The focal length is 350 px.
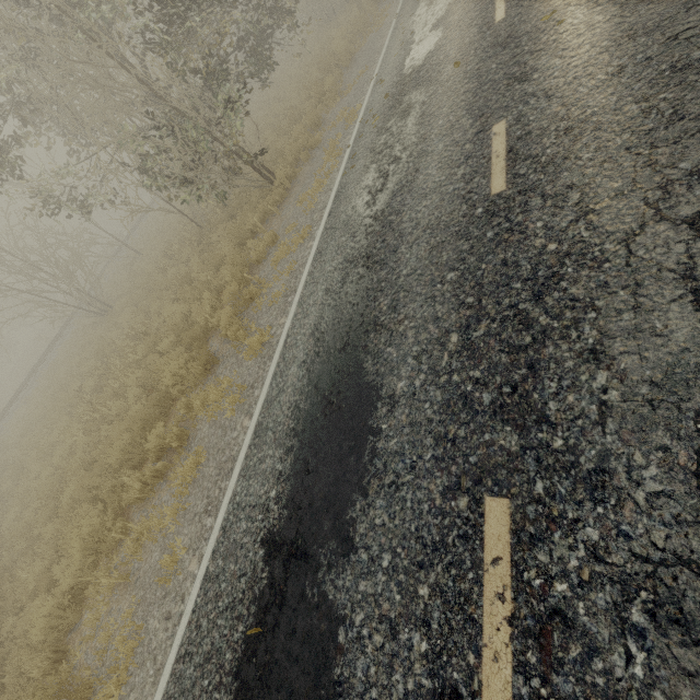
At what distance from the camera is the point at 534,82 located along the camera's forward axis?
192 inches

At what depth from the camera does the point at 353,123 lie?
31.9ft

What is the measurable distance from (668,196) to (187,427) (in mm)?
7642

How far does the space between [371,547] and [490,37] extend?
8537 millimetres

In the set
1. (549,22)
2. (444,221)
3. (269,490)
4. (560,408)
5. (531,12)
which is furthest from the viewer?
(531,12)

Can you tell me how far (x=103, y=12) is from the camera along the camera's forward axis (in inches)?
340

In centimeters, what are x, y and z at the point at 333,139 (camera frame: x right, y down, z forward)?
(-47, -589, 979)

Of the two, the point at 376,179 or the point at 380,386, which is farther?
the point at 376,179

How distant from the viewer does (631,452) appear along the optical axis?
223 centimetres

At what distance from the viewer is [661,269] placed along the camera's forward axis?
2664 mm

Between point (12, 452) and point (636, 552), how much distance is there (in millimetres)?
23096

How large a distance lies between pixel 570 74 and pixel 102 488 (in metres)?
10.9

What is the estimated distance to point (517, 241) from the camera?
366 cm

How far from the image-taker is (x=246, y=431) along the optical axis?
17.9 ft

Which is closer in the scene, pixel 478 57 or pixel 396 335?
pixel 396 335

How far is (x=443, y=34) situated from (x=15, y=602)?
628 inches

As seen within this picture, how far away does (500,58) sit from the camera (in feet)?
19.1

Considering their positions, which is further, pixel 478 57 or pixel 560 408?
pixel 478 57

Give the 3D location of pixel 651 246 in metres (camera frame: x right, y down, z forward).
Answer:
(2.41, -0.83, 2.79)

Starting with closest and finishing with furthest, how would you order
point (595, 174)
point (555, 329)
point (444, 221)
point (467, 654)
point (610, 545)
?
point (610, 545)
point (467, 654)
point (555, 329)
point (595, 174)
point (444, 221)

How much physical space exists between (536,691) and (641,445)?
1.56 meters

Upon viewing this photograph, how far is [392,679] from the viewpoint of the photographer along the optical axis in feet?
7.97

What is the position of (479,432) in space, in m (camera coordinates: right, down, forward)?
(1.07, 0.68, 2.90)
